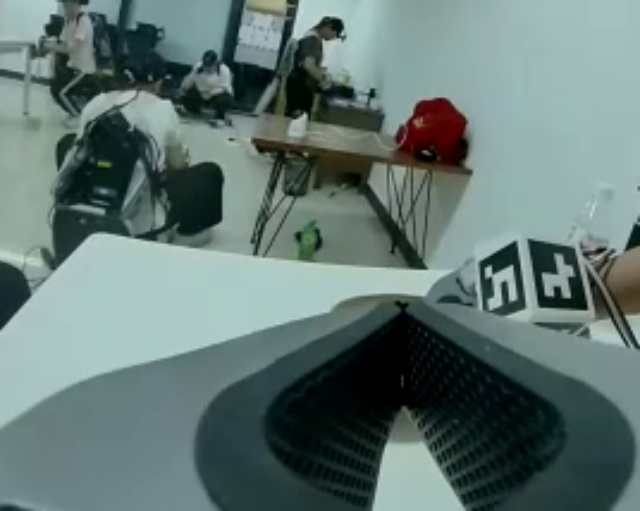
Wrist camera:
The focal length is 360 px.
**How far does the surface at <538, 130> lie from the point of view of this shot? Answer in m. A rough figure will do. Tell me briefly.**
Roughly 1.1 meters from the viewpoint.

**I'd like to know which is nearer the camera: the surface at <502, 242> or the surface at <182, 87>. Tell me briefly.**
Going with the surface at <502, 242>.

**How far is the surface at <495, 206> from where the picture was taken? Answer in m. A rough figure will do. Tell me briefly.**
Somewhere near 1.4 meters.

